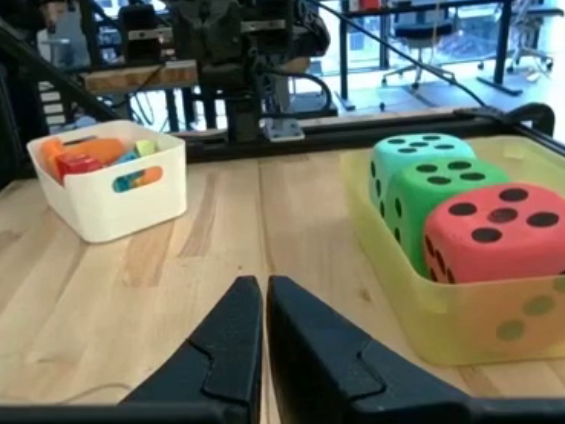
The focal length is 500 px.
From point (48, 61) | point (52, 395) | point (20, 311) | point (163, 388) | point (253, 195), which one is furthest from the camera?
point (48, 61)

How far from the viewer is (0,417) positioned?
0.033 metres

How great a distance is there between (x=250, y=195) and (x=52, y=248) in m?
0.236

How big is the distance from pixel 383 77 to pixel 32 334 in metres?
4.505

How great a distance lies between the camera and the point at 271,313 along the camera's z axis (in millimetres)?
98

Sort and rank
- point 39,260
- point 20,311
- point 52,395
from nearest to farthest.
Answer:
point 52,395 < point 20,311 < point 39,260

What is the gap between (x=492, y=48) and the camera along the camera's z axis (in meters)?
4.509

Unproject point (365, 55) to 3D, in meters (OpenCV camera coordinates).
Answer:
(0.714, -1.375, 4.526)

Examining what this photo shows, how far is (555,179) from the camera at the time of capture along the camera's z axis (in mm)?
508

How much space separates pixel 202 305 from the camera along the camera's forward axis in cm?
40.1

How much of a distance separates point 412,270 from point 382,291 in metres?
0.104

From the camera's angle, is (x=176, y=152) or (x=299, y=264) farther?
(x=176, y=152)

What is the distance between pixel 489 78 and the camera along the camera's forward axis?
452.5 cm

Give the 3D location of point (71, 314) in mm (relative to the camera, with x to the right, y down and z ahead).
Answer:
(-175, 85, 394)

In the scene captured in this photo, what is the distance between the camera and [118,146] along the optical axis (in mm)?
618

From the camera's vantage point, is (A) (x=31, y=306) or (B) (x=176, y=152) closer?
(A) (x=31, y=306)

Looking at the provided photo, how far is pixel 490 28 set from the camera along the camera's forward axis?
4434mm

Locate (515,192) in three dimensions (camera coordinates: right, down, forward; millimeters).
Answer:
(149, -13, 340)

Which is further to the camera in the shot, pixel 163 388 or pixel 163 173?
pixel 163 173

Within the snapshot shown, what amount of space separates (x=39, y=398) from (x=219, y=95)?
49.3 centimetres

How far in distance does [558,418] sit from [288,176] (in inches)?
24.50

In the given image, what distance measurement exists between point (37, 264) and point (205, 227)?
177 millimetres

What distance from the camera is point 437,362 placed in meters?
0.327
